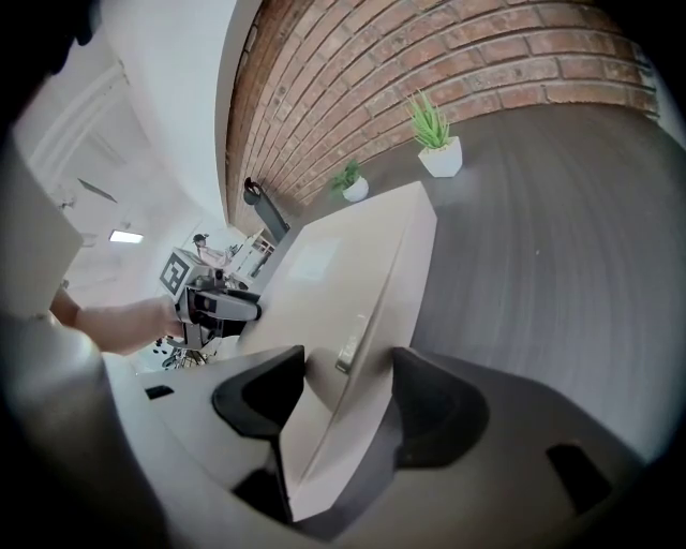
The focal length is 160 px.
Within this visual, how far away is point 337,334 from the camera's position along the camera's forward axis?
0.327 ft

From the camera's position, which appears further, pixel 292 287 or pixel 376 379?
pixel 292 287

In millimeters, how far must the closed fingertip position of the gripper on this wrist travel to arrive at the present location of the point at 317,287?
49

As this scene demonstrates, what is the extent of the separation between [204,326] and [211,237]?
191.89 inches

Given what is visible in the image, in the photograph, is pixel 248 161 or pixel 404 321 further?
pixel 248 161

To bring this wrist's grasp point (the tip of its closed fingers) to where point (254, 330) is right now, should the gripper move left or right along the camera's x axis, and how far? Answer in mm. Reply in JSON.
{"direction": "left", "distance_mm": 119}

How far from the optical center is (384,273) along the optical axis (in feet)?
0.34

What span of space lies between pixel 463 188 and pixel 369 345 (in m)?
0.23

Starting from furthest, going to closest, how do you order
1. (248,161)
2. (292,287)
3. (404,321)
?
(248,161) → (292,287) → (404,321)

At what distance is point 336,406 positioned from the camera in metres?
0.07

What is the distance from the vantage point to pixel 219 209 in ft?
7.26

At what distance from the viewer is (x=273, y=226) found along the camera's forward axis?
48.42 inches

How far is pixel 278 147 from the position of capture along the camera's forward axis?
2.343 feet

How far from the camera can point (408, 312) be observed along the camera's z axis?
111mm

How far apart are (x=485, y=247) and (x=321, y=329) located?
0.16 m

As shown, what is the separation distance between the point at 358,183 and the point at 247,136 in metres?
0.96

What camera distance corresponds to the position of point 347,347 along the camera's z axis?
0.09 m

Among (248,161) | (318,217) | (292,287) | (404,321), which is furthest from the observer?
(248,161)

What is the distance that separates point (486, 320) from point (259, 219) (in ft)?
8.19

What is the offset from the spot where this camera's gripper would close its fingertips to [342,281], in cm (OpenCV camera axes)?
(0.3, -4.4, 1.2)

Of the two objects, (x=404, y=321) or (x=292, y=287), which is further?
(x=292, y=287)

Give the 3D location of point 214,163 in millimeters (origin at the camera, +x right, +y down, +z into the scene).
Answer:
(-1000, -802, 877)

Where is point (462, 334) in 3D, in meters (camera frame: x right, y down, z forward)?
(0.088, 0.050, 0.104)

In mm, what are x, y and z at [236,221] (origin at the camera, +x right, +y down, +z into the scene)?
(-2415, -1051, 3020)

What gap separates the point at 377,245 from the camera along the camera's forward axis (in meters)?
0.12

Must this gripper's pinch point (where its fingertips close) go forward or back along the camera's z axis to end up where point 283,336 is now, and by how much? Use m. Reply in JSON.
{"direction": "forward", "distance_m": 0.020}

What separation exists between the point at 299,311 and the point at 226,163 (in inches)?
67.10
